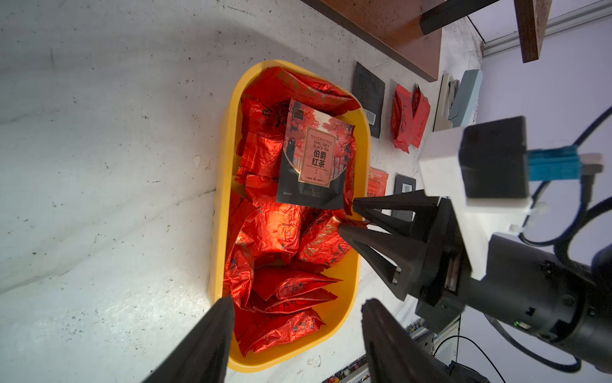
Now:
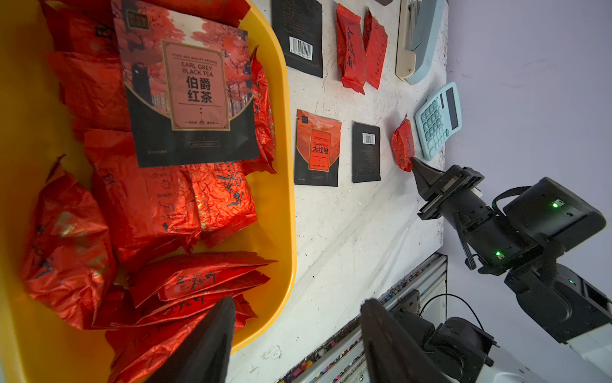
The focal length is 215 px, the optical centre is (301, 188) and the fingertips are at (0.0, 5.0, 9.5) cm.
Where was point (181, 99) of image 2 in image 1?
[308, 163]
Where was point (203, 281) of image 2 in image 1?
[298, 289]
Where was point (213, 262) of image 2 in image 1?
[305, 275]
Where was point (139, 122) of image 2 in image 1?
[283, 173]
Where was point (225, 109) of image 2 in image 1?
[329, 173]
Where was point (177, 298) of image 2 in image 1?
[285, 298]
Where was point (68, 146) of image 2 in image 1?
[232, 184]
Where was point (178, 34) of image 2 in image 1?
[316, 124]
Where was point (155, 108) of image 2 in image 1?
[293, 166]
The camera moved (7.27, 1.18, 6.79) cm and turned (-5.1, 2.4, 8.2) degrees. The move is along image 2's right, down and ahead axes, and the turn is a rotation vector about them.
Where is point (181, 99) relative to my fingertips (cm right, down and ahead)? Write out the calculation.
In image 1: (308, 163)
Lens distortion: small
Corrected for the turn = (308, 163) rotated by (5.1, -2.4, -8.2) degrees = (294, 143)
Parallax in x = 294 − 181 = 113 px
Pixels from centre = 294 − 301 = -7 px
Depth = (focal length × move right − pixels from centre × move ahead) ÷ parallax = (215 × 7.27 − (-7) × 6.79) ÷ 113 = (1563.05 − (-47.53)) ÷ 113 = 1610.58 ÷ 113 = 14.3 cm
Right of the camera ≈ -8.0 cm
Down from the camera ≈ -5.5 cm
From the fingertips = (right, down, depth) − fingertips = (-8.0, -5.5, 14.3) − (0.0, 5.0, 9.5) = (-8.0, -10.5, 4.8) cm
Between the fingers? no
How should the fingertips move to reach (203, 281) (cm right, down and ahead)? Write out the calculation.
In image 1: (298, 289)
Lens distortion: small
Corrected for the turn = (298, 289) rotated by (5.1, -2.4, -8.2) degrees = (302, 267)
Parallax in x = 302 − 203 = 99 px
Pixels from centre = 302 − 301 = 1 px
Depth = (focal length × move right − pixels from centre × move ahead) ÷ parallax = (215 × 7.27 − 1 × 6.79) ÷ 99 = (1563.05 − 6.79) ÷ 99 = 1556.26 ÷ 99 = 15.7 cm
Right of the camera ≈ -7.1 cm
Down from the camera ≈ 6.4 cm
From the fingertips = (right, down, depth) − fingertips = (-7.1, 6.4, 15.7) − (0.0, 5.0, 9.5) = (-7.1, 1.4, 6.2) cm
Between the fingers? no
